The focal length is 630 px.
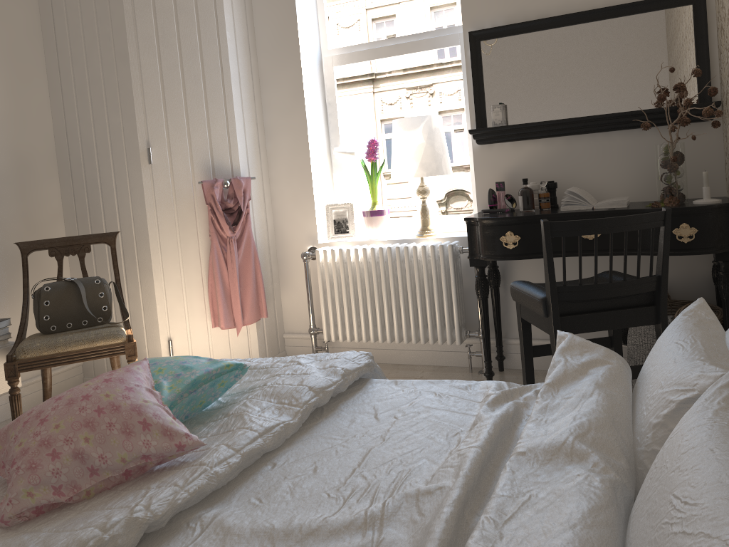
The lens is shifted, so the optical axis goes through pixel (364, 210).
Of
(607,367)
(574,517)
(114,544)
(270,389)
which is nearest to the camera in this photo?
(574,517)

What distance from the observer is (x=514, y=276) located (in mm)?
3205

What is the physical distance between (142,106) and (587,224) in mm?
2333

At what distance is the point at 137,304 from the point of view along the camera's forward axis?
11.1ft

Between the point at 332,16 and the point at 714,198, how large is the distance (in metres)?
2.31

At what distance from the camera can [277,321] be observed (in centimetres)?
373

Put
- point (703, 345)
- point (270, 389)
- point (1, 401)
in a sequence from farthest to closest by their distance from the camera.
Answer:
point (1, 401) → point (270, 389) → point (703, 345)

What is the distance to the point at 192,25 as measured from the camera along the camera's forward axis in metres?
3.38

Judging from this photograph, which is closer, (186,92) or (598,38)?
(598,38)

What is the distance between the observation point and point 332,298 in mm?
3500

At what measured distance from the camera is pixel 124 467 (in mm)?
1204

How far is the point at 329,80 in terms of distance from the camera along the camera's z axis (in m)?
3.79

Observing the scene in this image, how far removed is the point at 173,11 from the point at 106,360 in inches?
77.1

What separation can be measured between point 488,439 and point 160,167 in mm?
2583

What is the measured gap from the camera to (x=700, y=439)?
78 centimetres

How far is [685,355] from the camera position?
3.83ft

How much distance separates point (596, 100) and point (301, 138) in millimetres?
1607

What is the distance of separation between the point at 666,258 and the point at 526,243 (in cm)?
68

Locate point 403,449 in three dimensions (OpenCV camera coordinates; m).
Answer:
(0.08, 0.50, 1.32)

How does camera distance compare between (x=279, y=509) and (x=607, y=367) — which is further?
(x=607, y=367)

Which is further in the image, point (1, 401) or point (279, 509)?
point (1, 401)

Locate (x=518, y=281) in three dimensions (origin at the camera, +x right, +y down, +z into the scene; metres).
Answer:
(0.61, 0.28, 2.48)

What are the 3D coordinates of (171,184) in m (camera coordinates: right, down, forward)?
(-1.03, -0.14, 3.36)
